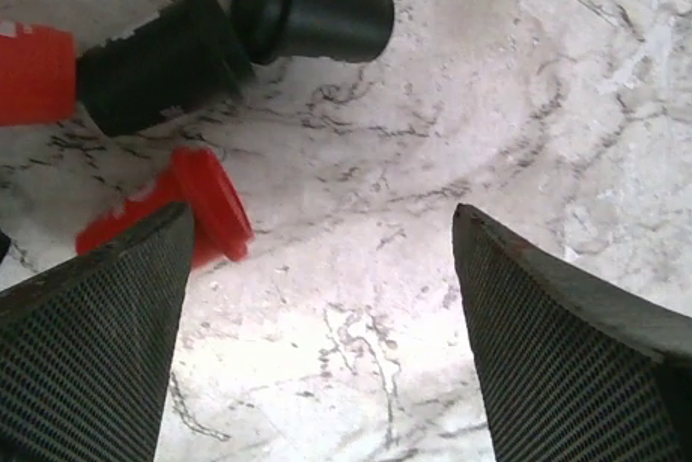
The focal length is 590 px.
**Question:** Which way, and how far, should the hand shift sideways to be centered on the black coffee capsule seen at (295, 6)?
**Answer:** 0.2 centimeters to the left

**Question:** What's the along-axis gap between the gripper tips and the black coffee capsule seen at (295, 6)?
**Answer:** 4.5 centimeters

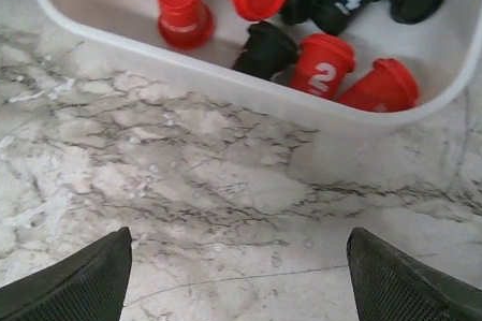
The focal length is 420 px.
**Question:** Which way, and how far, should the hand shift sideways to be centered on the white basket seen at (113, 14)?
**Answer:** 8.6 centimeters to the left

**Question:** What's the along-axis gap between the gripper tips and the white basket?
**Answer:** 19.8 centimeters

